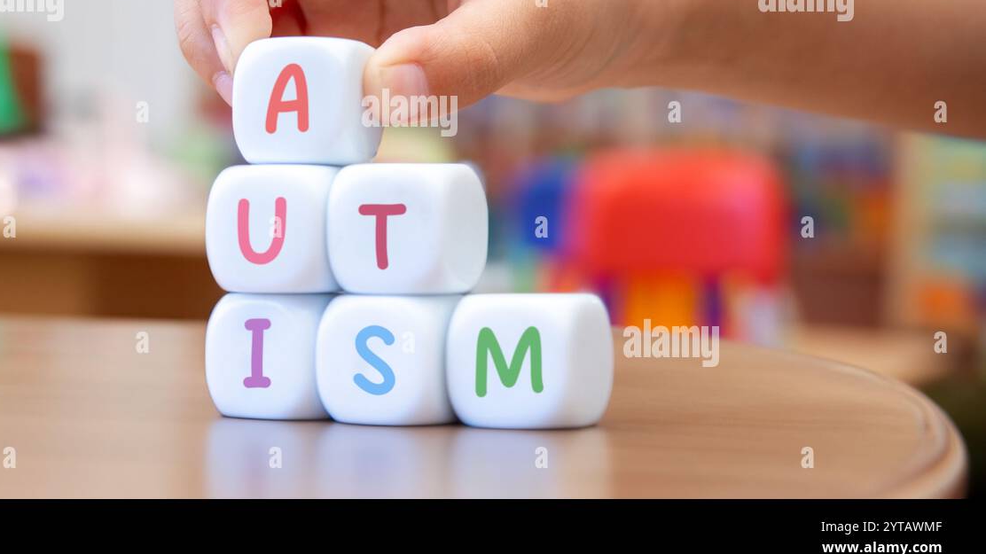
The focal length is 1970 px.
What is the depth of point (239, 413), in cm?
38.2
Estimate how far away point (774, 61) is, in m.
0.508
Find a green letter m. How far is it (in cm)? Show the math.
Pixel: (514, 362)
Opposite edges: (474, 365), (541, 355)
Size in the image = sqrt((541 - 474)^2 + (365 - 355)^2) = 68 px
True size ≈ 1.3 cm
Depth = focal length * true size / size in the image = 1970 * 1.3 / 68 = 37.7 cm
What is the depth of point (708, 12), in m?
0.483
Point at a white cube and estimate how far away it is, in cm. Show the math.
Pixel: (408, 228)
Opposite edges: (328, 229), (489, 228)
Size in the image = sqrt((489 - 328)^2 + (229 - 228)^2) = 161 px
True size ≈ 3.1 cm
Depth = focal length * true size / size in the image = 1970 * 3.1 / 161 = 37.9 cm
